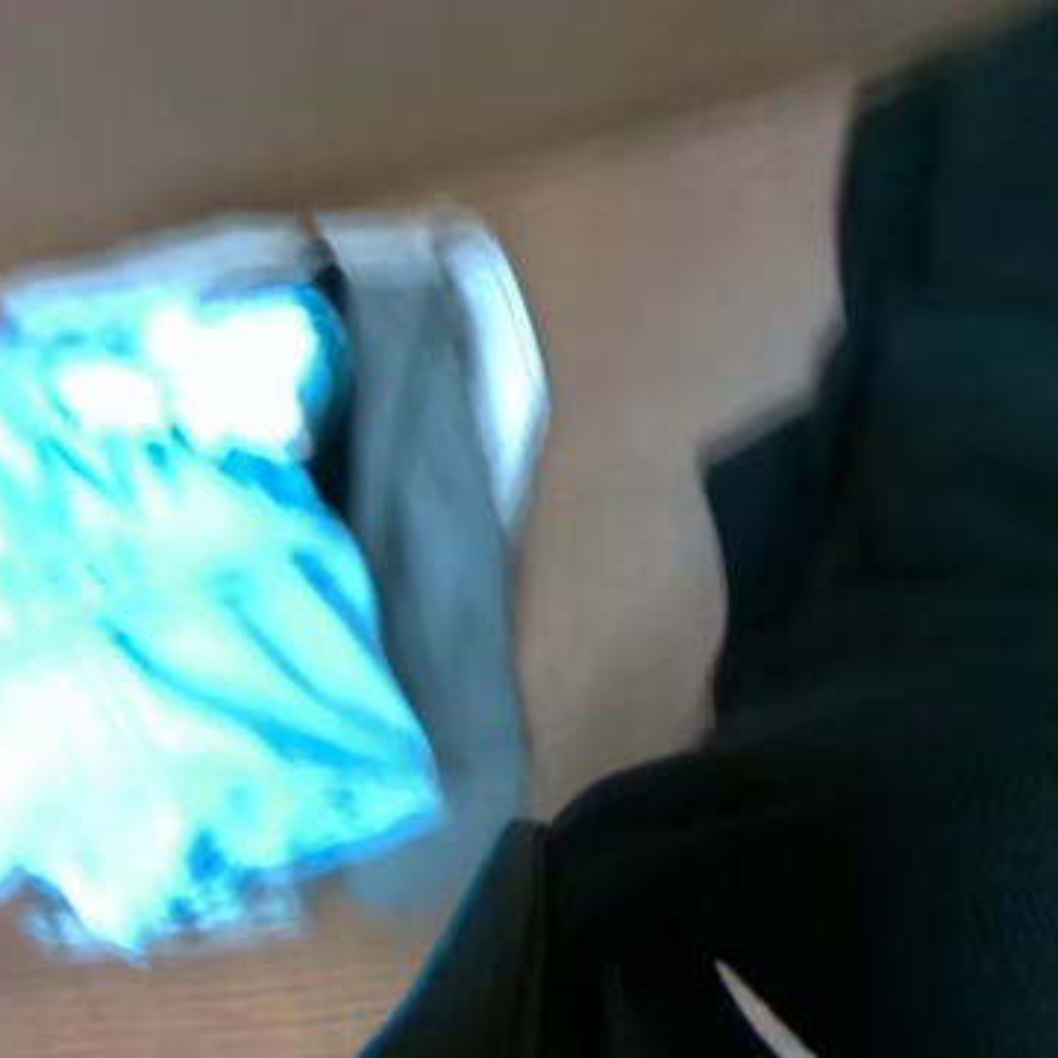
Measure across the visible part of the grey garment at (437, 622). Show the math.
Physical size ≈ 26.0 cm
Opposite edges: (435, 907), (440, 272)
Size in pixels = √((440 - 435)² + (907 - 272)²) = 635 px
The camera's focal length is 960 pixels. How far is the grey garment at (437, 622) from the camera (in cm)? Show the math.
Distance from the camera = focal length × physical size / size in pixels = 960 × 26.0 / 635 = 39.3 cm
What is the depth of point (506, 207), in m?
0.48
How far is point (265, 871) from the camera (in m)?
0.33
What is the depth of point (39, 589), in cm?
27.5
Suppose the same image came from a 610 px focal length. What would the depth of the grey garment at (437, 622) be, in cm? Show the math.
Distance from the camera = focal length × physical size / size in pixels = 610 × 26.0 / 635 = 25.0 cm
